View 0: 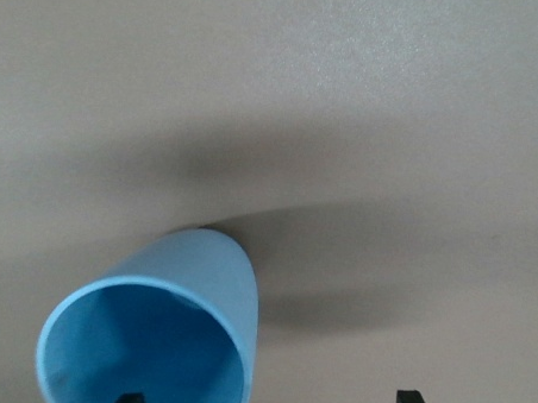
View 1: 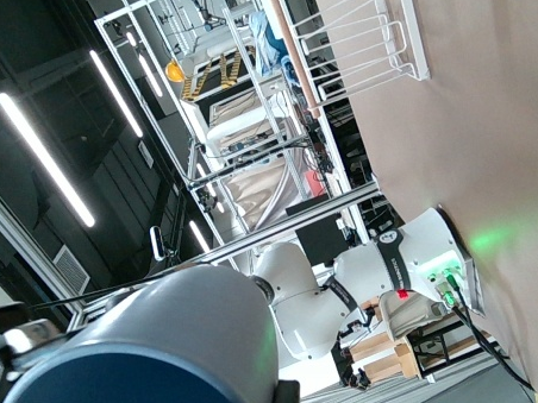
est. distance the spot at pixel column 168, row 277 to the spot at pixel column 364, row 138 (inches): 56
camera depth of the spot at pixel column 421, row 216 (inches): 37
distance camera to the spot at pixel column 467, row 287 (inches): 35
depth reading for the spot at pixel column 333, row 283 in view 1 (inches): 35
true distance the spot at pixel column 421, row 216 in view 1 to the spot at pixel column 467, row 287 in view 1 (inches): 7
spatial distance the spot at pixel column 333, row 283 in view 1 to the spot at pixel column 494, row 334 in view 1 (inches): 14
